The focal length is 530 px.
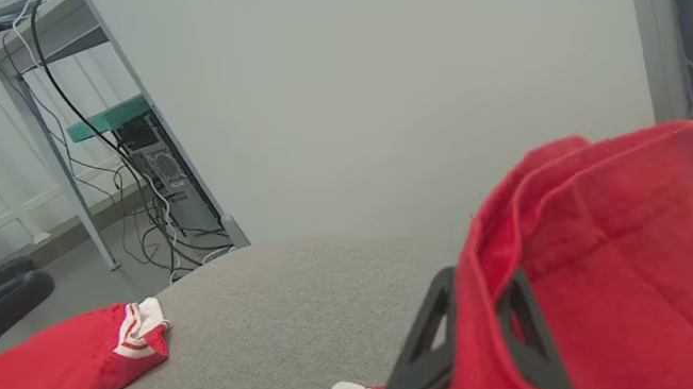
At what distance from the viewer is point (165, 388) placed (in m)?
0.41

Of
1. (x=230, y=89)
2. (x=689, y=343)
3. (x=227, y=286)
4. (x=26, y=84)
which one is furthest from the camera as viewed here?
(x=26, y=84)

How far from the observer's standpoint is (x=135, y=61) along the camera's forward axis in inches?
45.37

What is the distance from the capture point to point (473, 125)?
0.71 meters

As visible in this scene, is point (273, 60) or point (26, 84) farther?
point (26, 84)

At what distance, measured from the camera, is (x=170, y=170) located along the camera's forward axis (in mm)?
1945

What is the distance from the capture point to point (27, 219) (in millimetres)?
2688

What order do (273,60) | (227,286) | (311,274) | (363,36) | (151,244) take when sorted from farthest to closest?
1. (151,244)
2. (273,60)
3. (363,36)
4. (227,286)
5. (311,274)

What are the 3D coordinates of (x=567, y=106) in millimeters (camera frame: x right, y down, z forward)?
(264, -108, 606)

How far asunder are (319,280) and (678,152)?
1.245ft

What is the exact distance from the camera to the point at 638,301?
0.360ft

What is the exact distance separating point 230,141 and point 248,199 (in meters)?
0.14

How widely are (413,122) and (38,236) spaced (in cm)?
244.5

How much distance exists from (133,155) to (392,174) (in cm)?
134.4

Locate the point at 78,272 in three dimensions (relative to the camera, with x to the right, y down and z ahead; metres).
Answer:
(-1.037, 0.318, 2.334)

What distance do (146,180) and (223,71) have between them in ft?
3.70

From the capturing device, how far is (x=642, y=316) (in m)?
0.11

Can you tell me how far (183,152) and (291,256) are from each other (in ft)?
2.40

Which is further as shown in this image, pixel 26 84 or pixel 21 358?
pixel 26 84

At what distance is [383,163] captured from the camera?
0.87 metres

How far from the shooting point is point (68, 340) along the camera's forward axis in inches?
21.24

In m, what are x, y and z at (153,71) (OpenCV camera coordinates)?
(-0.360, -0.233, 1.138)

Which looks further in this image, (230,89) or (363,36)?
(230,89)
